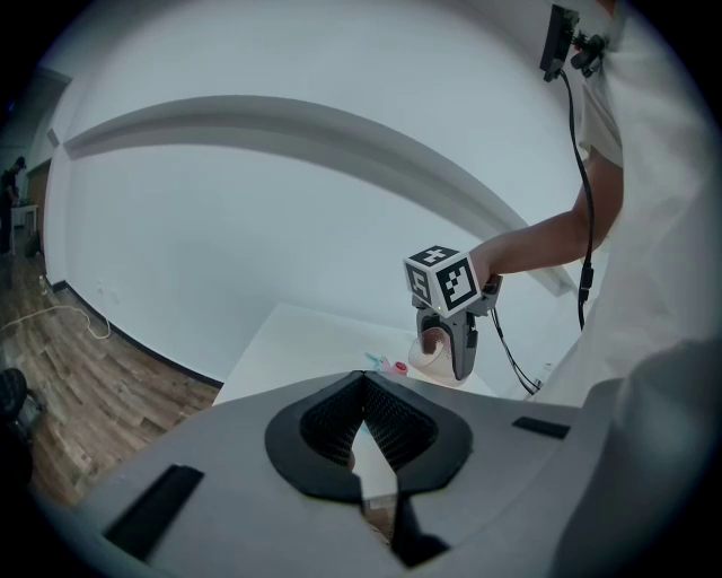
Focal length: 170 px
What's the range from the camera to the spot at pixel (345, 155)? 579mm
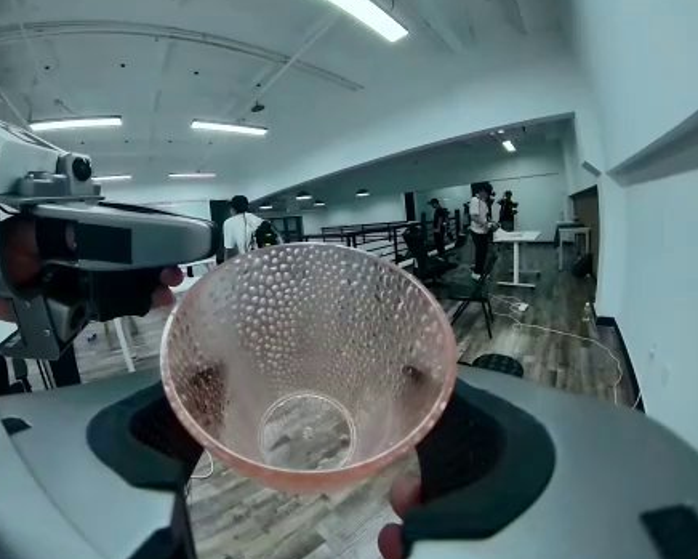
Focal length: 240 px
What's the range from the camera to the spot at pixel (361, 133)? 3662mm
